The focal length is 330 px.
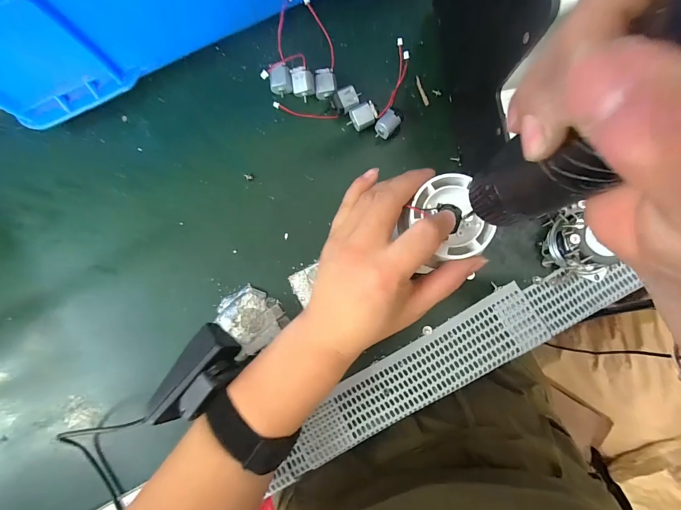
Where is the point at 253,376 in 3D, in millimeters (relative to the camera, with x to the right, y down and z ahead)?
(-59, 83, 225)

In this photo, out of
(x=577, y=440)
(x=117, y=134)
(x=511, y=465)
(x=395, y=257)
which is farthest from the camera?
(x=577, y=440)

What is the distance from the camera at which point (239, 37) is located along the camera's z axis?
11.85 inches

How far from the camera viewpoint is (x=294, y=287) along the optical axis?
0.288m

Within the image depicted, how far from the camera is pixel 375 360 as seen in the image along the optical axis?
11.07 inches

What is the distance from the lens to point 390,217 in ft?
0.648

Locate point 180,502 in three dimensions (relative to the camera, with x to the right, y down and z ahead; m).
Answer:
(-0.098, 0.152, 0.203)

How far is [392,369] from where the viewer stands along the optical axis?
280 mm

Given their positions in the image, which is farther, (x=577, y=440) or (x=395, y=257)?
(x=577, y=440)

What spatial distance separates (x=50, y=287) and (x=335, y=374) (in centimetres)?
28.0

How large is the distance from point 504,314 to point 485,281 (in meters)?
0.031

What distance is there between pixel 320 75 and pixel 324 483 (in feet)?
1.198

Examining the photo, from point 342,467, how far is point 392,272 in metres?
0.216

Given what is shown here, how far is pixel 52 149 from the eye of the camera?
0.297 m

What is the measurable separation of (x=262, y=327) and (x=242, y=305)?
26mm

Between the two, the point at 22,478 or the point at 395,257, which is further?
the point at 22,478

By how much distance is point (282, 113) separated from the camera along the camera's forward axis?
301mm

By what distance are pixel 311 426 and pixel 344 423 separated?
1.10 inches

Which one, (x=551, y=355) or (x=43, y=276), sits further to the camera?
(x=551, y=355)

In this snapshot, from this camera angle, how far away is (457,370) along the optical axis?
10.90 inches

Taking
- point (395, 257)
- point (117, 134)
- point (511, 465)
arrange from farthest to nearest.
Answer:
1. point (117, 134)
2. point (511, 465)
3. point (395, 257)

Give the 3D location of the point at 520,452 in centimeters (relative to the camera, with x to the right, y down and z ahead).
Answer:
(15.1, 16.6, 27.8)

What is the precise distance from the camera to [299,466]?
0.274 metres
